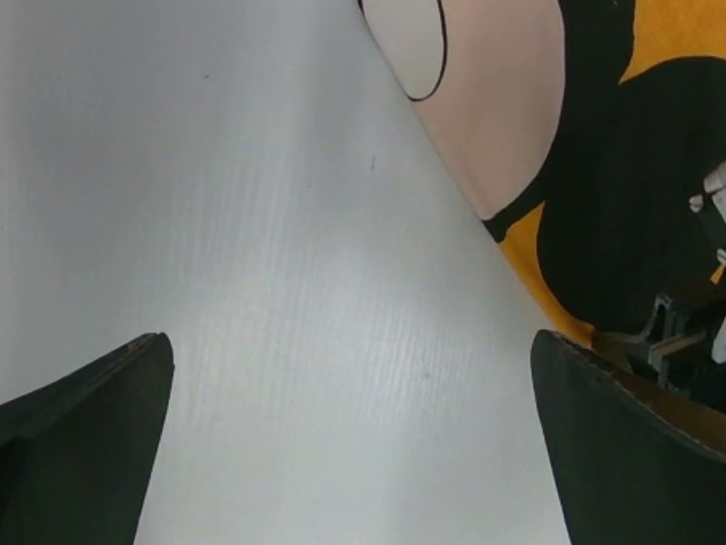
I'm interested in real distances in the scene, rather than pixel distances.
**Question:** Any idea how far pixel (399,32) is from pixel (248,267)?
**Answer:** About 13.0 centimetres.

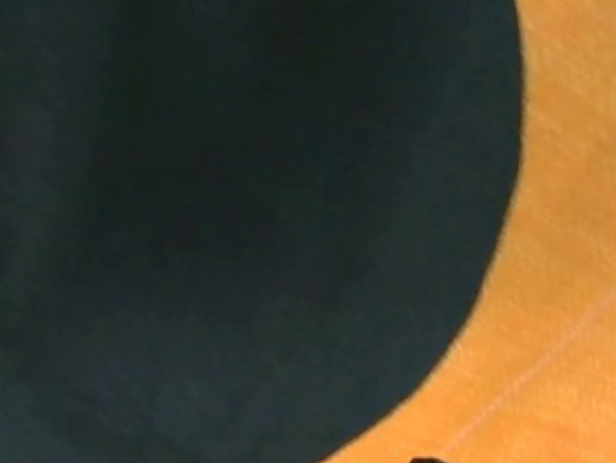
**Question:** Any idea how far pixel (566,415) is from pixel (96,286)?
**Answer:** About 11.4 centimetres.

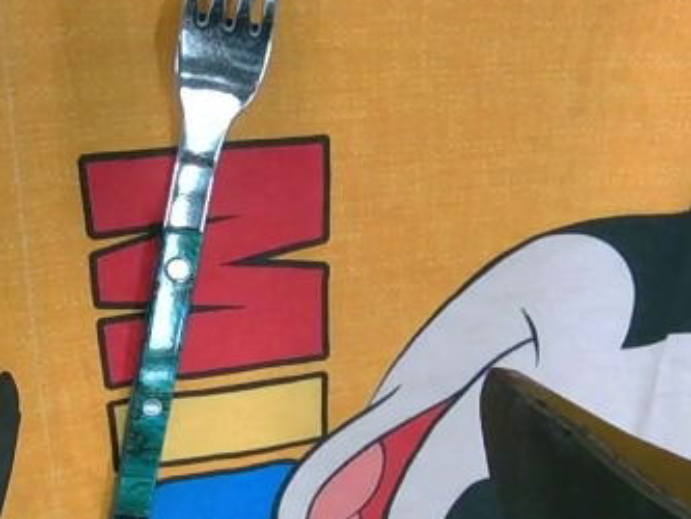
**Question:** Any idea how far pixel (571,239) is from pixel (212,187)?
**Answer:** About 13.3 centimetres.

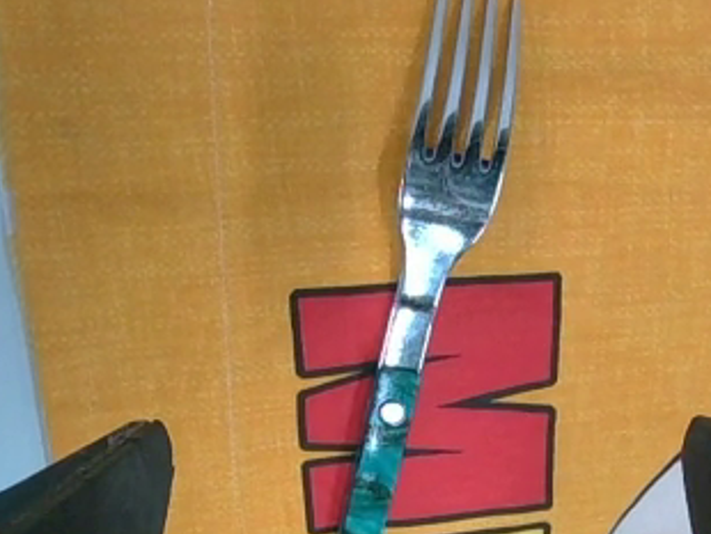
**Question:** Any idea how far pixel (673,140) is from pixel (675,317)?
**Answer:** About 5.2 centimetres.

